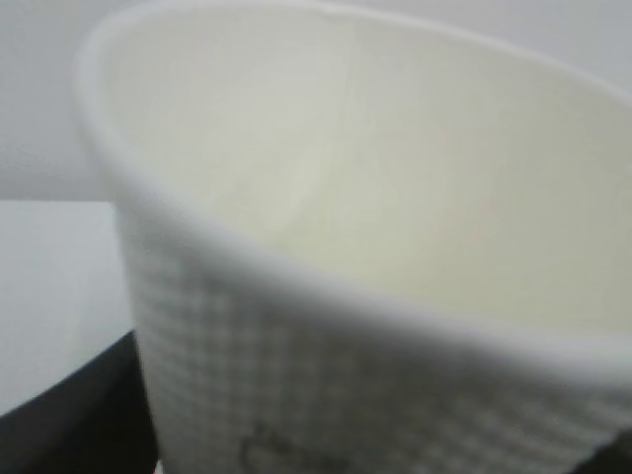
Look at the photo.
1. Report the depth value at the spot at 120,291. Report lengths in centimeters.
Roughly 19.0 cm from the viewpoint.
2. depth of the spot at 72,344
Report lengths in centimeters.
Somewhere near 16.6 cm.
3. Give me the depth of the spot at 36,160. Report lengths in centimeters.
It's roughly 24.0 cm from the lens.
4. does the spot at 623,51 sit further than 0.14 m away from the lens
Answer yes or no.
yes
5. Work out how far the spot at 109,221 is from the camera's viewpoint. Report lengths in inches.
It's roughly 8.8 in from the lens.
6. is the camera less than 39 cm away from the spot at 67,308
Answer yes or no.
yes
